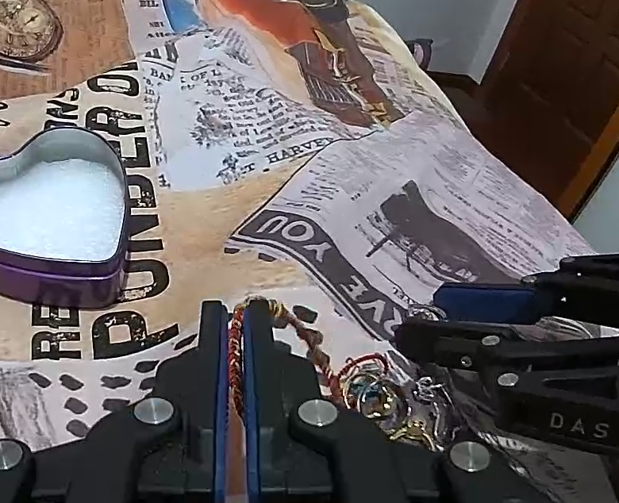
What distance separates the purple heart-shaped tin at (36,228) from the camera? I need it in meters. 0.208
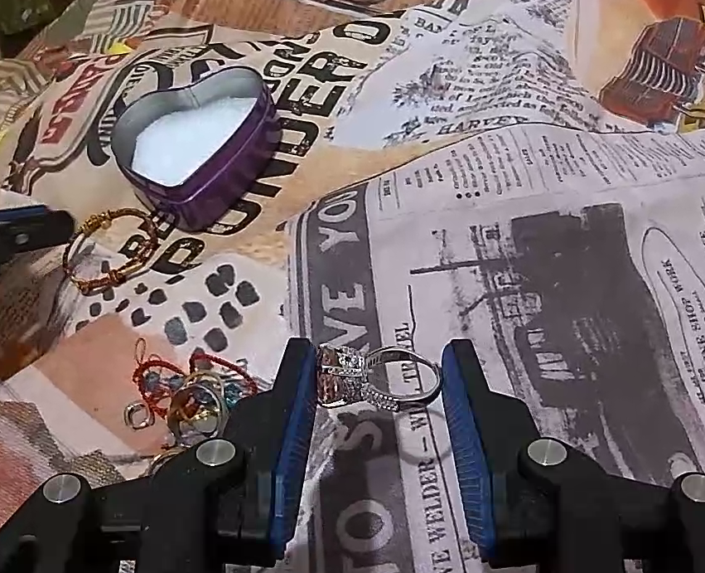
What distance separates point (374,230) from the camera? I need it in meters. 0.199
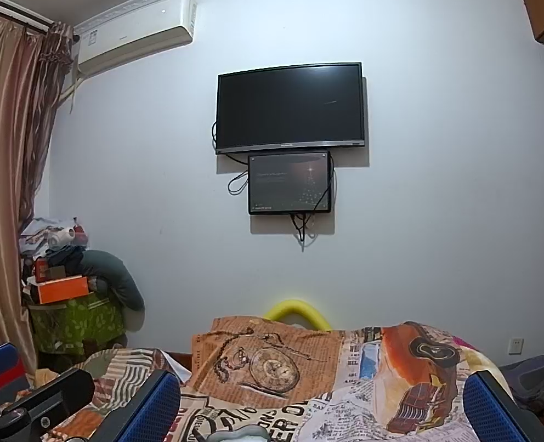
What distance separates point (281,50) from the camera? I need it in meters. 1.684
